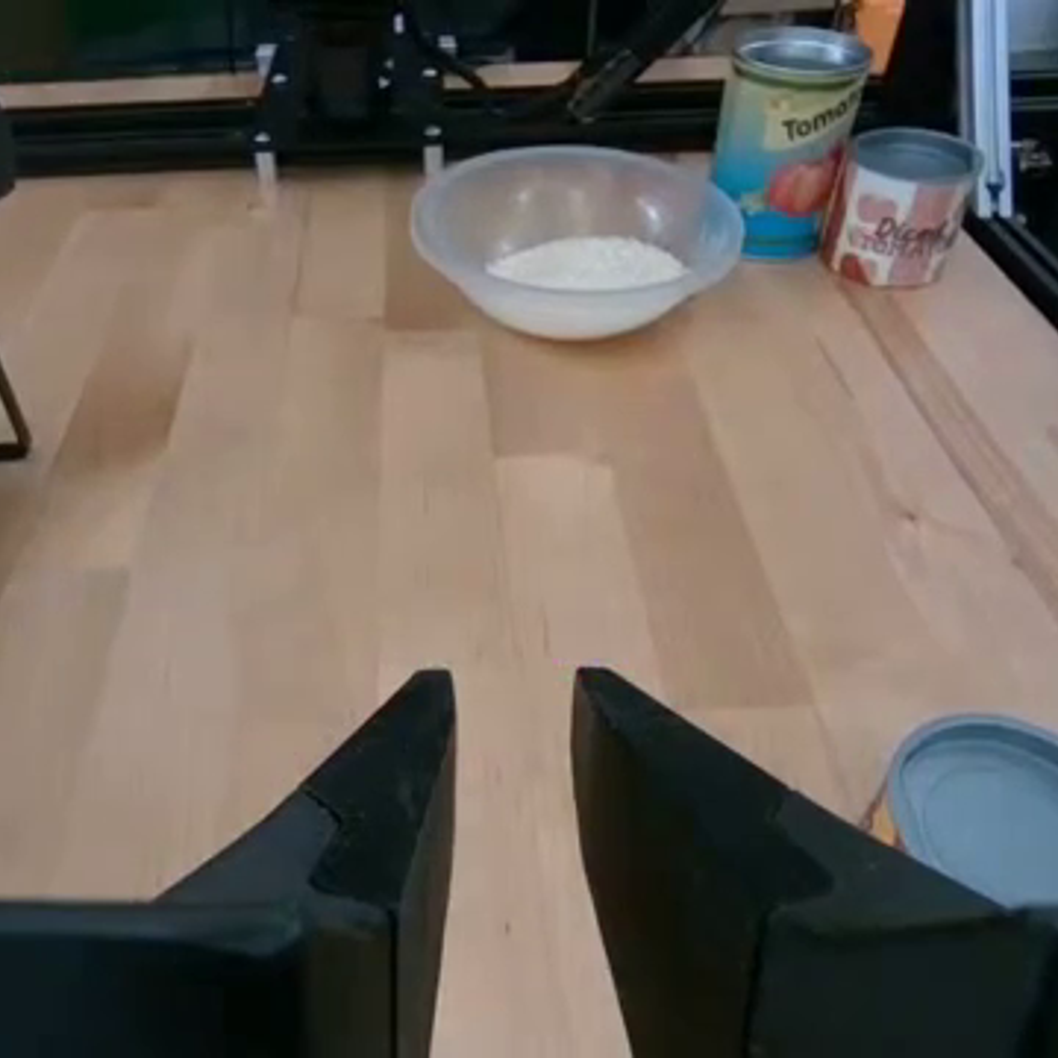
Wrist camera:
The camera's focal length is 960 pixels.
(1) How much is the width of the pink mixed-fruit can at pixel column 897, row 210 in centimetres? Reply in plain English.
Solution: 6.3 cm
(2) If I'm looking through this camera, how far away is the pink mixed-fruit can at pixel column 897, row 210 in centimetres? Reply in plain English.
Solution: I'd estimate 46.3 cm.
